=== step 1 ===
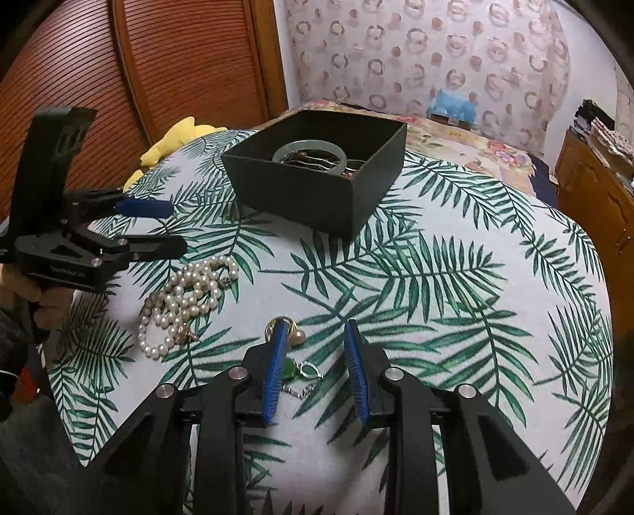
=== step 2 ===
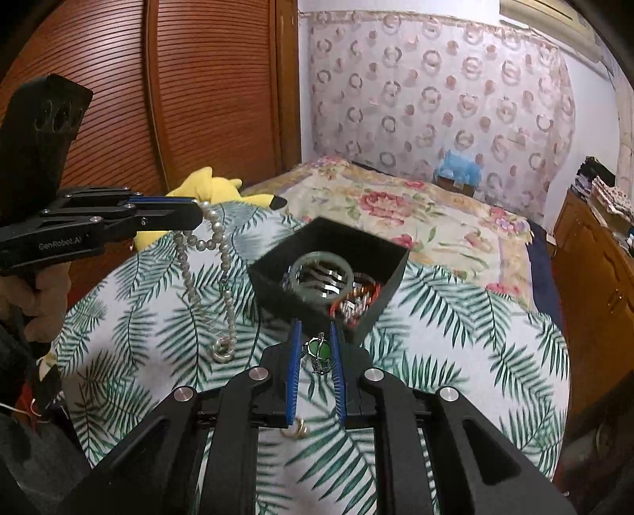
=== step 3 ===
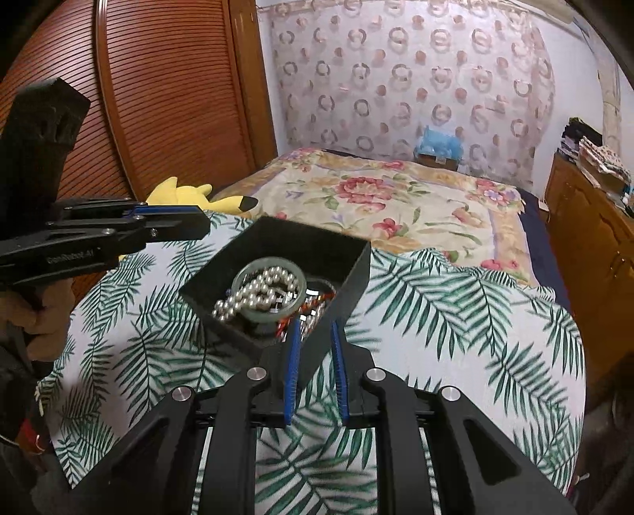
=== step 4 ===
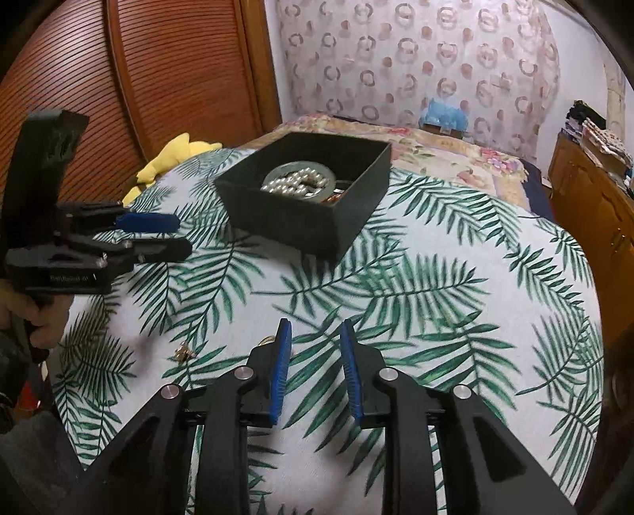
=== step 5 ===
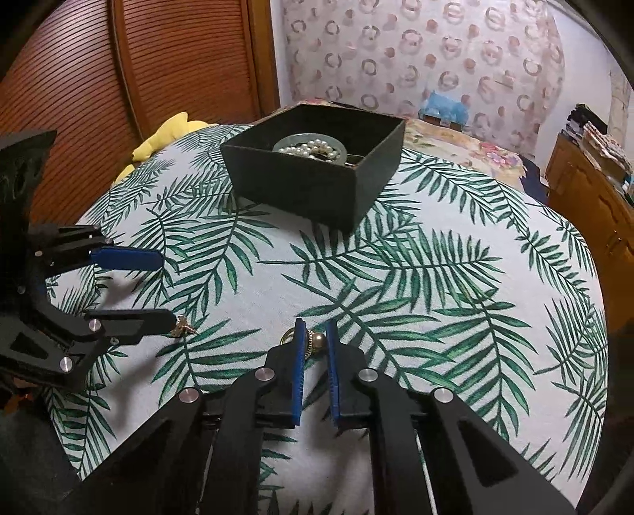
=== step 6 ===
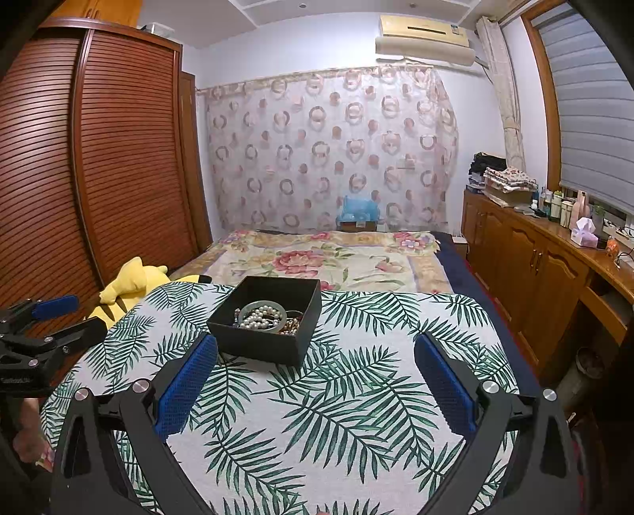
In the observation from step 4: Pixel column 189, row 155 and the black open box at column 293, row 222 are 25.2 inches apart.
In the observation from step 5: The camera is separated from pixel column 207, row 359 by 5.1 inches.
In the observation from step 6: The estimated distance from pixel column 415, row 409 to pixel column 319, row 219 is 82.0 inches.
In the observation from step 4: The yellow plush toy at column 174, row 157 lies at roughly 23.3 inches from the camera.
